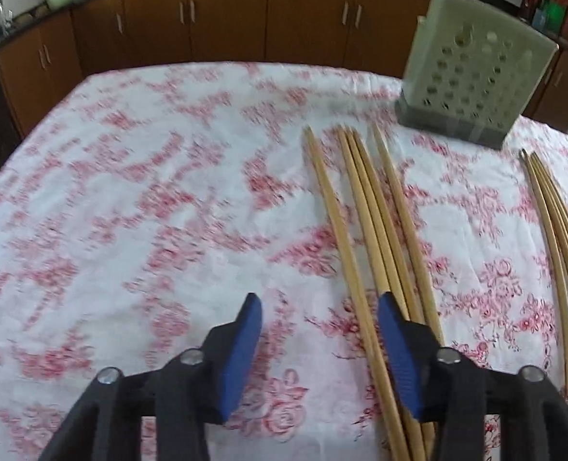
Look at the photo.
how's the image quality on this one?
Evenly lit and clear enough to make things out, though a bit soft.
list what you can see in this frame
thin wooden sticks, floral tablecloth, pale green basket, brown cabinets, gripper fingers
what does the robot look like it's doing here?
It looks like the gripper is lining up to pick up a thin wooden stick.
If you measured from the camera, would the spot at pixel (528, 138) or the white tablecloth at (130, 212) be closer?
The white tablecloth at (130, 212), I think.
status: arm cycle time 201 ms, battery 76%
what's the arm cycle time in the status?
201 ms
